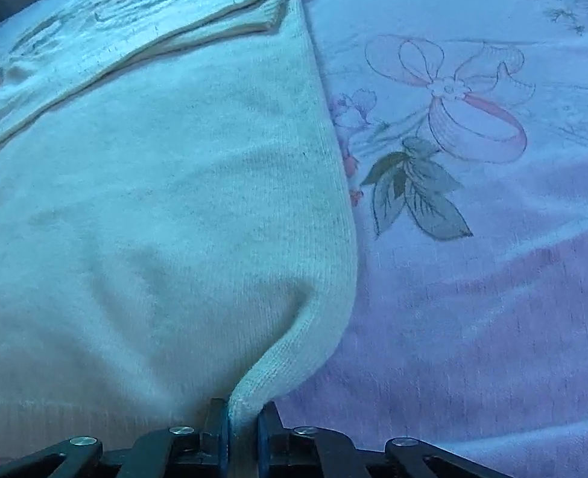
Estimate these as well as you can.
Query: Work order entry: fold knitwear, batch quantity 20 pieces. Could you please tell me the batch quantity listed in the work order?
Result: The batch quantity listed is 20 pieces.
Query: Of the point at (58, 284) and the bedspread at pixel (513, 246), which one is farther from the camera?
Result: The point at (58, 284) is the farther one.
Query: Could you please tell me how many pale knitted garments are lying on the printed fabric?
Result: Just one.
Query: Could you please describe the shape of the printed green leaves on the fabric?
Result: The leaves are oval with pointed tips.
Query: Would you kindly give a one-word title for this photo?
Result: Laundry
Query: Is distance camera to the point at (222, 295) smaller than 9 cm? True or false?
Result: False
